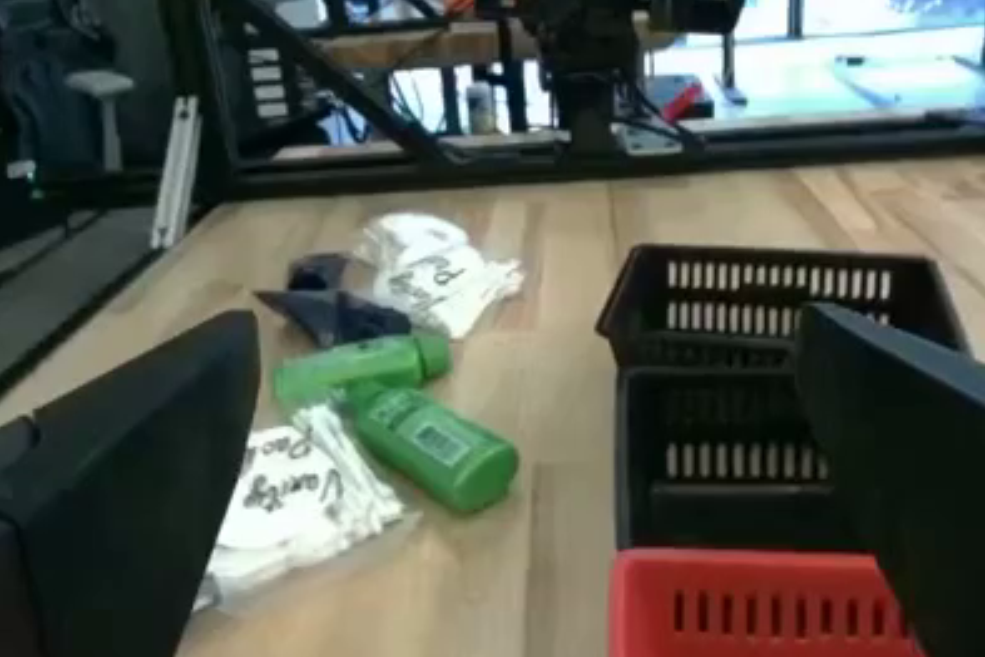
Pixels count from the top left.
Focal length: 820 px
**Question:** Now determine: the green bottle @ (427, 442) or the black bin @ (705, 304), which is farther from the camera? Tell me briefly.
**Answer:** Farther: the black bin

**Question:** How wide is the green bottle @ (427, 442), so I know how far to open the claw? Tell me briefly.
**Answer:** The green bottle @ (427, 442): about 3.5cm.

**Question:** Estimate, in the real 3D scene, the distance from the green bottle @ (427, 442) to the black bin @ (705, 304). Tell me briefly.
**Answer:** 18.0cm or so.

